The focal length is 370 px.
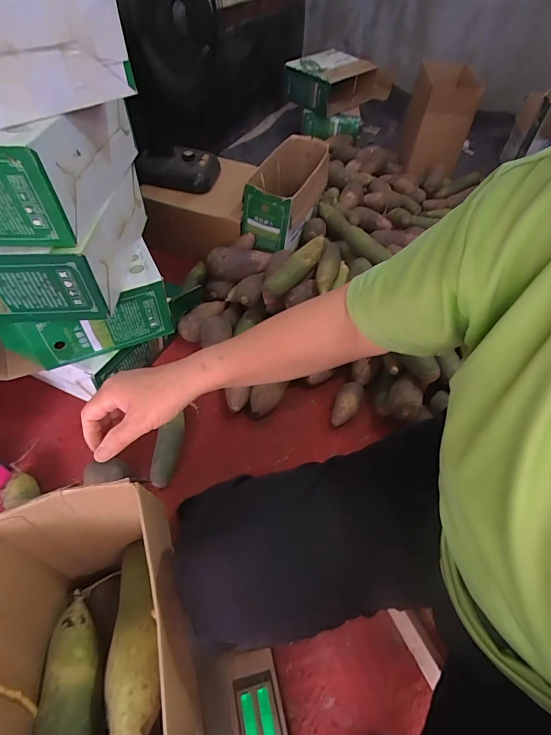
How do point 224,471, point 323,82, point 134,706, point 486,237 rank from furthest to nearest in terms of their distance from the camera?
point 323,82
point 224,471
point 134,706
point 486,237

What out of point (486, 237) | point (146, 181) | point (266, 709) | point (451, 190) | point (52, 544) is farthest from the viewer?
point (451, 190)

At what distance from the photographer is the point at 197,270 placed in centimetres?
113.4

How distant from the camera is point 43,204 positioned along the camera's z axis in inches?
20.13

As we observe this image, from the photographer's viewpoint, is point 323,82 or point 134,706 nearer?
point 134,706

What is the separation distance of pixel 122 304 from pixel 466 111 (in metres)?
1.533

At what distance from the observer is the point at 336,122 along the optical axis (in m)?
1.735

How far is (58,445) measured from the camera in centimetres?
81.1

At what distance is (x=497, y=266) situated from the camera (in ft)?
0.806

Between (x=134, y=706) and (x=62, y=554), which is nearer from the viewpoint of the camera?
(x=134, y=706)

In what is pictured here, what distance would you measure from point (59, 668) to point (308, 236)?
1108 millimetres

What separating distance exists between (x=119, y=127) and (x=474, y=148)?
1901 mm

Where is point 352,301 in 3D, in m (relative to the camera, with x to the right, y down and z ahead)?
(0.076, -0.065, 0.366)

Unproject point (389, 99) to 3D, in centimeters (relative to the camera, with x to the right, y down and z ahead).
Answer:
(58.2, -136.6, 191.0)

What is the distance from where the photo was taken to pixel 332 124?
68.48 inches

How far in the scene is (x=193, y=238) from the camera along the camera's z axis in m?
1.149

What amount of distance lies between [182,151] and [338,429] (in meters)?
0.974

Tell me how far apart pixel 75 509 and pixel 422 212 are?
1.480 m

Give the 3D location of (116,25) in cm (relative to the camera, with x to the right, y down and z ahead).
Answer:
(-22.2, -47.6, 52.1)

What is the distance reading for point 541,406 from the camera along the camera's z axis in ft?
0.703

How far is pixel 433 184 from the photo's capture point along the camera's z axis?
1544 mm

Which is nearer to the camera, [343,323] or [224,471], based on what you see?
[343,323]

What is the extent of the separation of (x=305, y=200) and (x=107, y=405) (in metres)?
0.906
